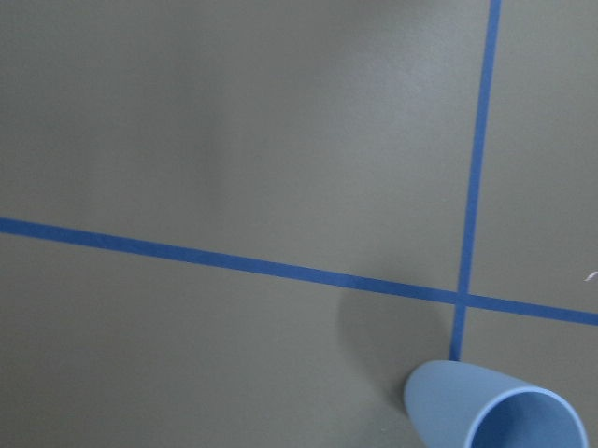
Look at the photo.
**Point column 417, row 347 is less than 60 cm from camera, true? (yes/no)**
yes

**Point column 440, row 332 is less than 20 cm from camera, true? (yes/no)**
no

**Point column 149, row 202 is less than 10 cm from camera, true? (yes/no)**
no

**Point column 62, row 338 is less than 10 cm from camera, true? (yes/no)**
no

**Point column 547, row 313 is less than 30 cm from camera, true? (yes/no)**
no

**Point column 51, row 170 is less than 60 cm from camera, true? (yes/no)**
yes

